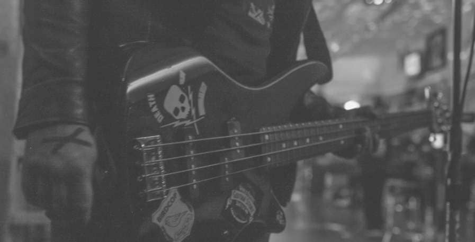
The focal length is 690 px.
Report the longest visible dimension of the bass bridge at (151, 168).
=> 7.7 cm
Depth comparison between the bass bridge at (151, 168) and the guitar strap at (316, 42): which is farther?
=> the guitar strap
